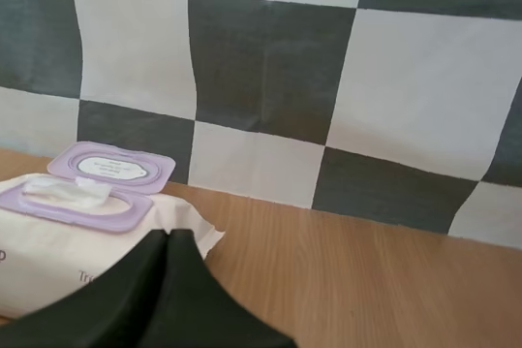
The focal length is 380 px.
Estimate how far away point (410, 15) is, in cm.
33.0
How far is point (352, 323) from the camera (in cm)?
30.2
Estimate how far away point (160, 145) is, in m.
0.478
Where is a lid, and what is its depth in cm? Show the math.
Pixel: (138, 172)
Endpoints: (59, 156), (169, 177)
Size in pixels = sqrt((169 - 59)**2 + (177 - 156)**2) = 112 px
Physical size ~ 11.0 cm
Distance = focal length * physical size / size in pixels = 380 * 11.0 / 112 = 37.3 cm
